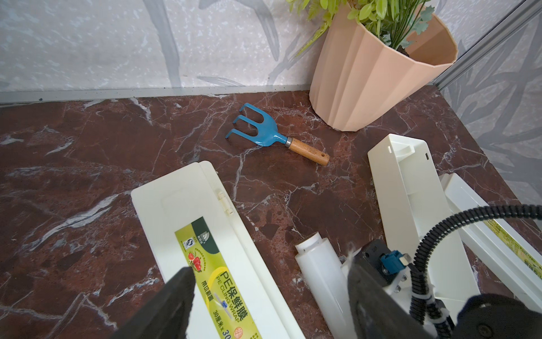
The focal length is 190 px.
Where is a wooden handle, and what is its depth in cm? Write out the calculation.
Position in the image: (300, 147)
Opposite edges: (291, 143), (328, 161)
Apparent size = sqrt((328 - 291)**2 + (161 - 143)**2) = 41 px
Physical size ~ 7.8 cm
Depth = focal length * physical size / apparent size = 190 * 7.8 / 41 = 36.1 cm
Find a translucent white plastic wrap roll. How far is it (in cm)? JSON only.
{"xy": [317, 258], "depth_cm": 24.4}
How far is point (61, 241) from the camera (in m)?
0.236
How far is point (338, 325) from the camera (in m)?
0.229
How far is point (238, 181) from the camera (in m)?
0.322
